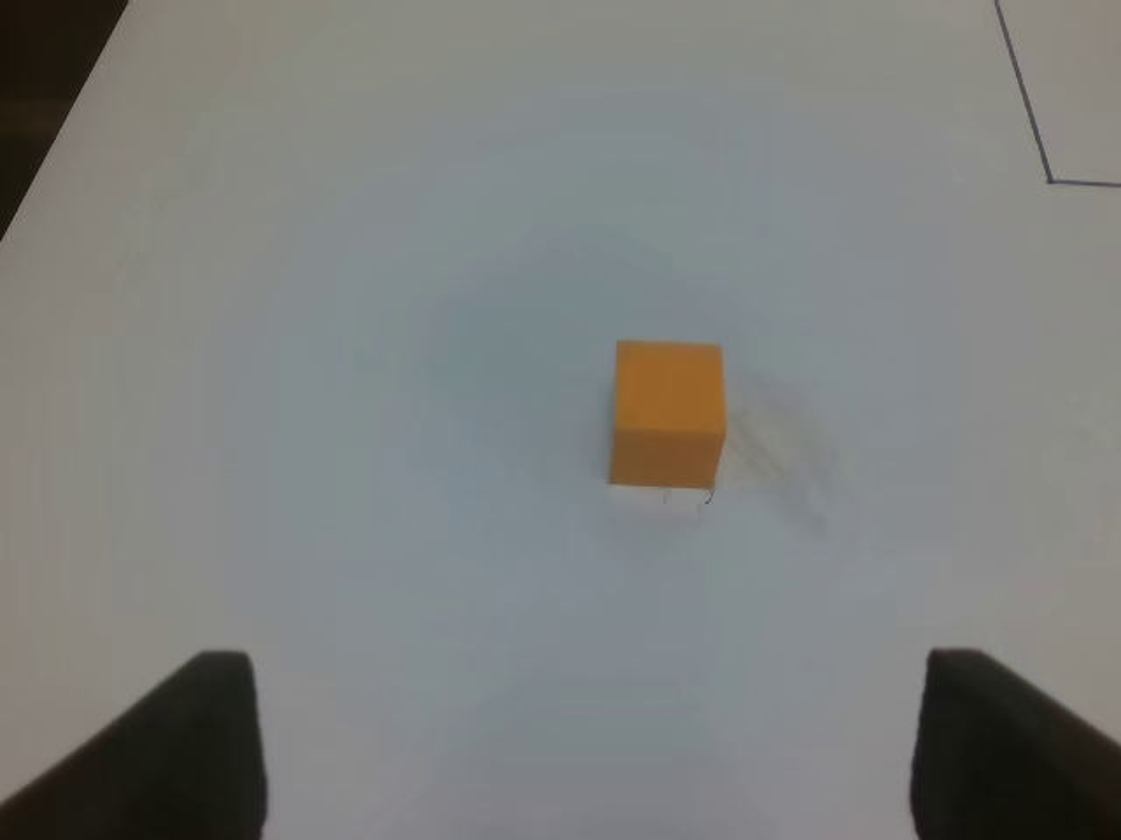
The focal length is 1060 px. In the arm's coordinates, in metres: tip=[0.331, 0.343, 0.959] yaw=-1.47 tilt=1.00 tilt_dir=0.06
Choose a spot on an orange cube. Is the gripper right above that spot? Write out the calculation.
Orange cube: at (666, 410)
Going straight down, the gripper lands: below the picture
Error right in the picture ≈ 0.043 m
Error up in the picture ≈ 0.169 m
Picture right, in the arm's axes = (cos(yaw), sin(yaw)) = (cos(-1.47), sin(-1.47)) = (0.101, -0.995)
Picture up, in the arm's axes = (-sin(yaw), cos(yaw)) = (0.995, 0.101)
Move = error right × picture right + error up × picture up = 0.043 × (0.101, -0.995) + 0.169 × (0.995, 0.101) = (0.172, -0.026) m
New position = tip + move = (0.331, 0.343) + (0.172, -0.026) = (0.503, 0.317) m
Length of the move = √(0.172² + (-0.026)²) = 0.174 m
Lined up (within 0.02 m)? 0.174 ≥ 0.02, so no
